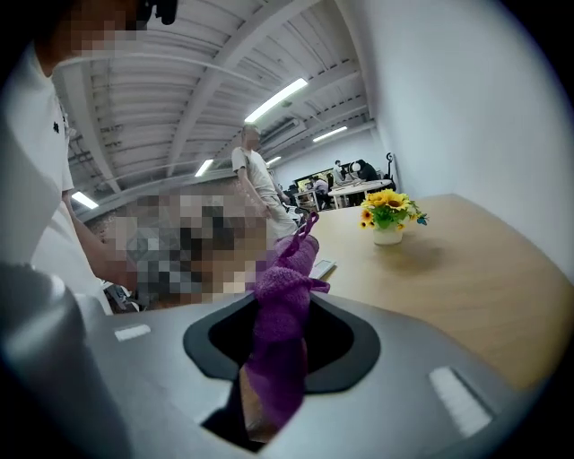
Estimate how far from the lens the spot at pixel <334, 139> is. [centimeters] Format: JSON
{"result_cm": 423.3}
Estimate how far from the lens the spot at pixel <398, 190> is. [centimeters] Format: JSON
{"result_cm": 255.3}
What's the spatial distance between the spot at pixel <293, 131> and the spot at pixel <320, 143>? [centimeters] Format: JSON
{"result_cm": 150.5}
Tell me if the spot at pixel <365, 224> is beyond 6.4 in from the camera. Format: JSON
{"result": true}
